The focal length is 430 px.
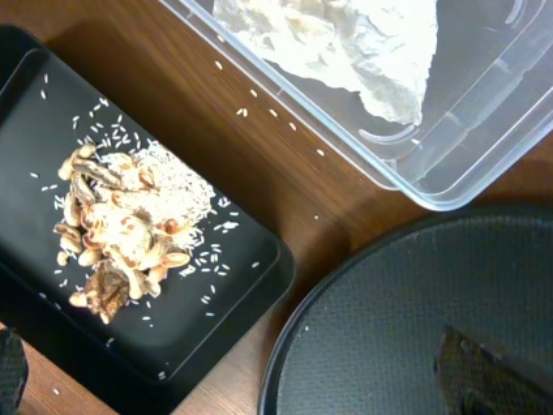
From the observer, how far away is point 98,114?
311 mm

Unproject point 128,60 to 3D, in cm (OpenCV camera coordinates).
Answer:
(-11.1, -11.0, 30.6)

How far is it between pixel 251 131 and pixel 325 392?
0.722 ft

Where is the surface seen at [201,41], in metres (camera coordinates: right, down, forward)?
(-0.056, -0.122, 0.304)

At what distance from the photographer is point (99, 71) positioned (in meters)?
0.307

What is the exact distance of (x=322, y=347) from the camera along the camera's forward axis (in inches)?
13.68

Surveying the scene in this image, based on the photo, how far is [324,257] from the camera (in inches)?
13.35

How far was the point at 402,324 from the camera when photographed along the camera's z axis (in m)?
0.346

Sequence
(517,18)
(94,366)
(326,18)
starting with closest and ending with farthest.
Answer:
(326,18) < (517,18) < (94,366)

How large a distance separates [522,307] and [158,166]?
0.300m

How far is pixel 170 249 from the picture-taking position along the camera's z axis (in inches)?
13.02

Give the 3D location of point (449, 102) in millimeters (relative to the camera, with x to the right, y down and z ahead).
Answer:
(121, -74, 310)

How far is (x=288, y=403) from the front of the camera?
357 millimetres

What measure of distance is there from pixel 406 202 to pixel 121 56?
241 mm

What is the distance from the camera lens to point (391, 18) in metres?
0.261

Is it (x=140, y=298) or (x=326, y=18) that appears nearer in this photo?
(x=326, y=18)

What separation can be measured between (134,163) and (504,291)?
300 millimetres

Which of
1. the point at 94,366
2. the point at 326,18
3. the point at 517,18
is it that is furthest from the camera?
the point at 94,366

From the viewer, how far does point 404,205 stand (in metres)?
0.332

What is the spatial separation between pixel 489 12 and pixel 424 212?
145 mm

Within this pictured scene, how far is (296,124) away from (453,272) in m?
0.164

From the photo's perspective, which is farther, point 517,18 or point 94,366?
point 94,366

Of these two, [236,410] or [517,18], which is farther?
[236,410]
